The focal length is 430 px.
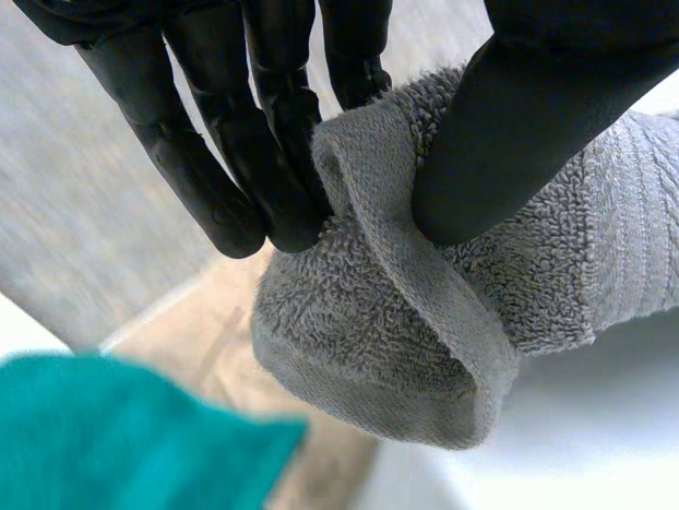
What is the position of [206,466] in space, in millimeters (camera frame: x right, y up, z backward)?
(-94, -150, -301)

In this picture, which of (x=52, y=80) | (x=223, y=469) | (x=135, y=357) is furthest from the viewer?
(x=52, y=80)

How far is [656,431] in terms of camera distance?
246 millimetres

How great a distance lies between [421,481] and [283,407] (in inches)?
5.26

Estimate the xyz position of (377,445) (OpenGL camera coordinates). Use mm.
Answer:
(27, -136, -306)

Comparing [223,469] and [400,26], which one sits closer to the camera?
[223,469]

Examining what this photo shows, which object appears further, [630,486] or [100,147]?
[100,147]

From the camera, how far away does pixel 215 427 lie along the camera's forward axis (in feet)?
1.12

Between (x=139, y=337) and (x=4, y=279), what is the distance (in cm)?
34.3

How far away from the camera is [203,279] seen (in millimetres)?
455

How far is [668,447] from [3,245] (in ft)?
2.49

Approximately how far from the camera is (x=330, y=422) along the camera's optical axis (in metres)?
0.33

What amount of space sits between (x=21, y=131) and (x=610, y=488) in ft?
2.37

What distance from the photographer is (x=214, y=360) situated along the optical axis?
1.357 feet

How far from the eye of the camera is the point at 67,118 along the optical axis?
0.58 m

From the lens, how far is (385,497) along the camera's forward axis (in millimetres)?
276

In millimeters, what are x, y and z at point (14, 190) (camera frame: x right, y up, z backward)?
(-444, 88, -582)

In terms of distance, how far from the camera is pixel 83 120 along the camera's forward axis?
1.915ft

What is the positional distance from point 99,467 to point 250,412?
117 mm

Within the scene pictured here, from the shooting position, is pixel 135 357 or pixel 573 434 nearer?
pixel 573 434

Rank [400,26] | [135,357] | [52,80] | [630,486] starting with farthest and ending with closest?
[400,26] > [52,80] > [135,357] > [630,486]

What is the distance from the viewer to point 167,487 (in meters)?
0.28

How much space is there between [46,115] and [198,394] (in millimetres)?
442
